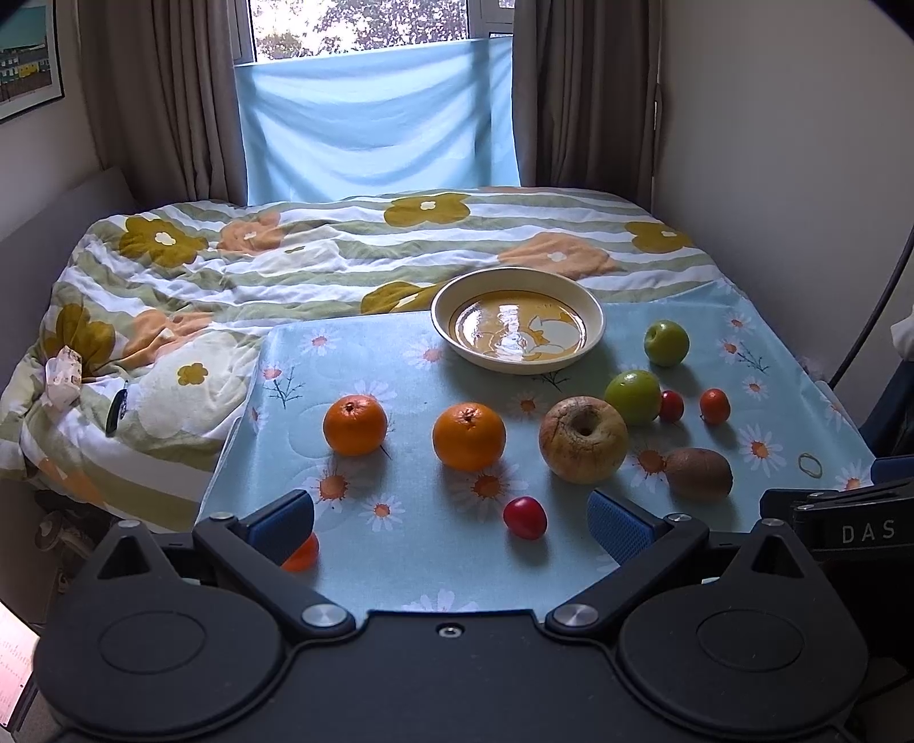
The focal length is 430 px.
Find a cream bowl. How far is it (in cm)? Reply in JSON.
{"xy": [458, 292], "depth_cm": 51.9}
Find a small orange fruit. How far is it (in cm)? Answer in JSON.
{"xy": [468, 434], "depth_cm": 33.4}
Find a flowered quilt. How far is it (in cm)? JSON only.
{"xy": [166, 300], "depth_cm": 94.5}
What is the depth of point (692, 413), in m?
0.392
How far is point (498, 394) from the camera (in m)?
0.425
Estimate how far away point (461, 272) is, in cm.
96.6
